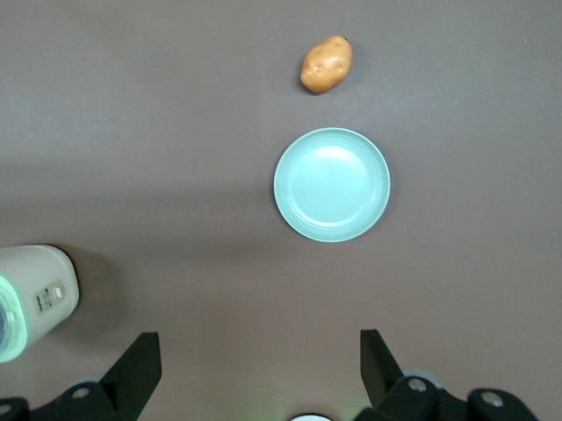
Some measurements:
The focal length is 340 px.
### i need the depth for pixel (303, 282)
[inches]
25.2 in.

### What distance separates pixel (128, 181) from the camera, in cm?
62.1 cm.

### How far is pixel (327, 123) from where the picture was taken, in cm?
58.0 cm.

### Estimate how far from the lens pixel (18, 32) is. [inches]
22.8 in.

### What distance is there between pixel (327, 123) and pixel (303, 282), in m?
0.296 m.

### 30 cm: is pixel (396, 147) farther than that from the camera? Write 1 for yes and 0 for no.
1

